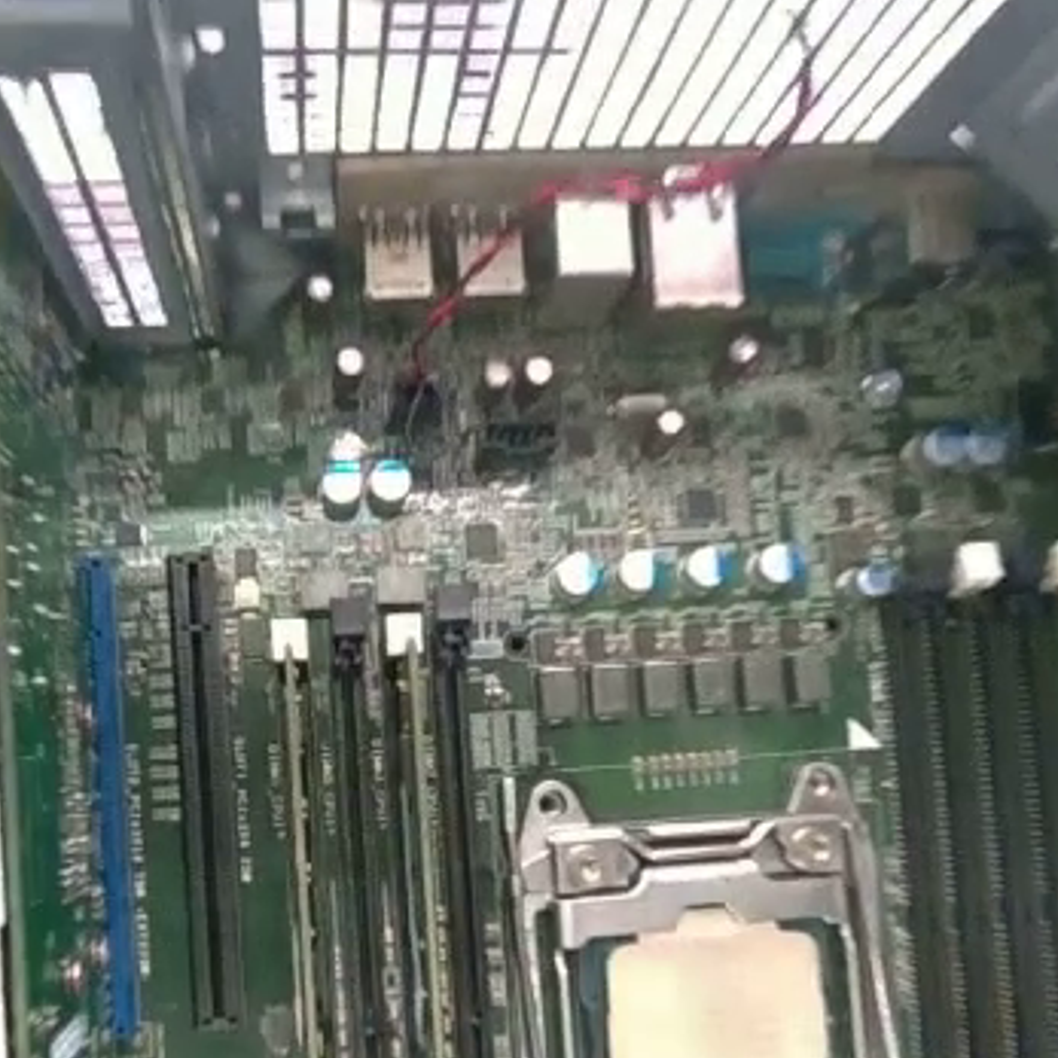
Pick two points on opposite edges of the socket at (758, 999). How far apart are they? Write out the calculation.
True size: about 7.4 cm
Edge pixels: (526, 1015), (891, 991)
Size in the image = sqrt((891 - 526)^2 + (1015 - 991)^2) = 366 px
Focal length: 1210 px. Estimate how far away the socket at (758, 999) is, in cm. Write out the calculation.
Distance from the camera = focal length * true size / size in the image = 1210 * 7.4 / 366 = 24.5 cm
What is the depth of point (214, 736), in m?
0.234
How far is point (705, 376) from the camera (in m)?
0.251
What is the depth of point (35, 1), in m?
0.133
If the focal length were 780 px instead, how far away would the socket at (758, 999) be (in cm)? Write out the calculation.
Distance from the camera = focal length * true size / size in the image = 780 * 7.4 / 366 = 15.8 cm
